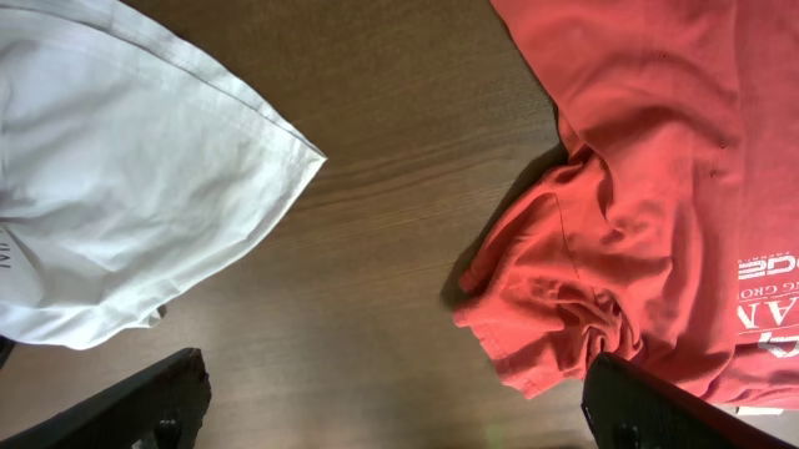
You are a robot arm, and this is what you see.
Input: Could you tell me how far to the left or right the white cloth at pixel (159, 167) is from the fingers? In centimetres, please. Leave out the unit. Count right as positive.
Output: -19.4
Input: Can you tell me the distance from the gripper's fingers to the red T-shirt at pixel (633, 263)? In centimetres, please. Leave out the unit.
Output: 27.2
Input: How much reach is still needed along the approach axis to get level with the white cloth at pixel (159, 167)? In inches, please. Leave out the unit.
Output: 9.5
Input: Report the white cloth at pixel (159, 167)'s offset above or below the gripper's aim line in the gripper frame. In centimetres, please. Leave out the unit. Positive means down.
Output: 2.3
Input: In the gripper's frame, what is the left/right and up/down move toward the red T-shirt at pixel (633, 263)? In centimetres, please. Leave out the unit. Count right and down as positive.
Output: 17.6, 8.1
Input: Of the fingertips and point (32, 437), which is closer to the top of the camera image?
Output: the fingertips
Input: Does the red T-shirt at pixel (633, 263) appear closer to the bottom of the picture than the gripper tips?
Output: no
